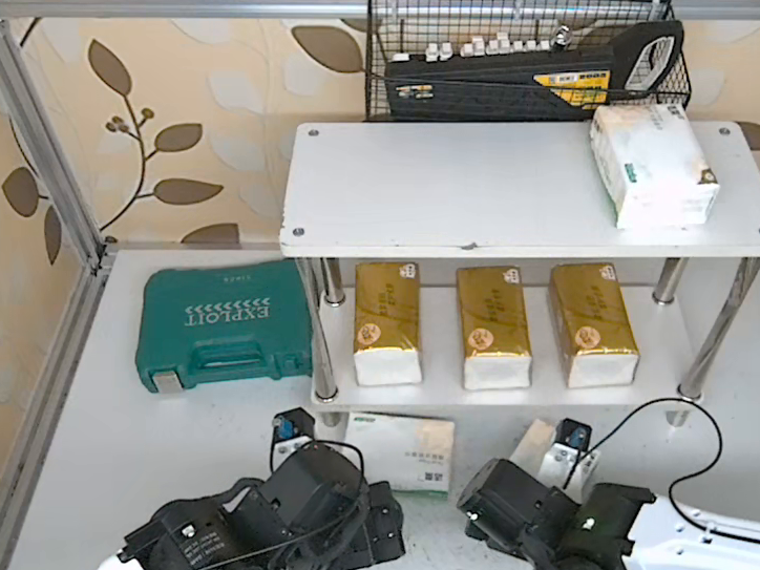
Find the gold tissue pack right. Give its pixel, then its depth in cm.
(598, 343), 93.3 cm
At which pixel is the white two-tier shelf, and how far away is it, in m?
(446, 198), 0.796 m
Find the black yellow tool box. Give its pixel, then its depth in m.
(556, 74), 0.827 m
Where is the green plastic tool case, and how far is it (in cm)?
(229, 321), 107.0 cm
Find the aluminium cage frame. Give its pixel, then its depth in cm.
(16, 15), 96.6 cm
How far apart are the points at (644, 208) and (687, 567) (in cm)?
34.3
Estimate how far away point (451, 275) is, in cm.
103.2
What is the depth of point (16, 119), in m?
1.05
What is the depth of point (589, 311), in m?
0.97
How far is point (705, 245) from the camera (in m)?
0.76
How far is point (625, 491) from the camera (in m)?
0.62
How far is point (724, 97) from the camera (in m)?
1.05
